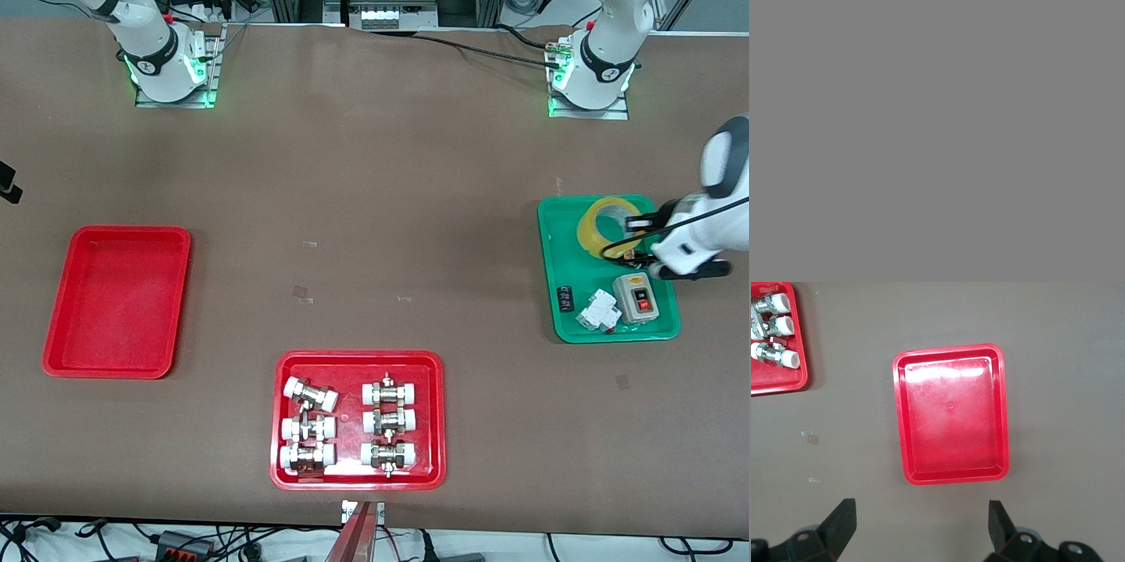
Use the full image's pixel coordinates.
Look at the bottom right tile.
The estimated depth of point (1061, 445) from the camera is 0.572 m.
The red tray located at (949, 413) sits 0.575 m from the camera.
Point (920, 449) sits 0.590 m from the camera.
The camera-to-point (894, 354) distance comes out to 0.564 m.
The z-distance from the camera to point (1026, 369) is 0.553 m.
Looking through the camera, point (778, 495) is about 0.625 m away.
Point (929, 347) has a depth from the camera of 0.558 m.
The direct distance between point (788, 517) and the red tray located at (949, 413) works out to 0.542 m.
